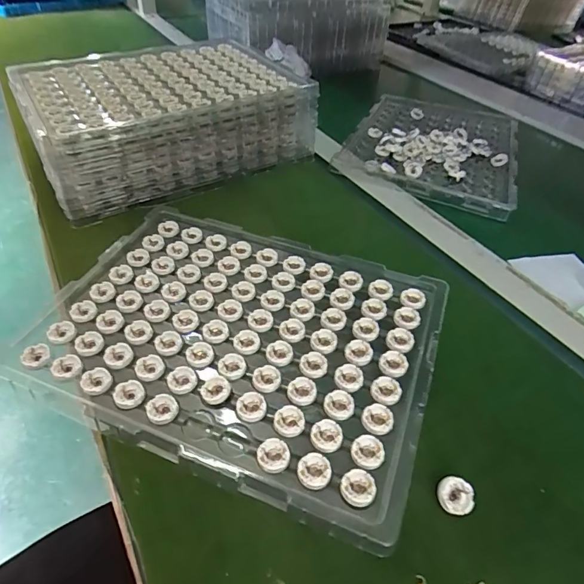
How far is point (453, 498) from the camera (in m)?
0.28
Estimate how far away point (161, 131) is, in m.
0.55
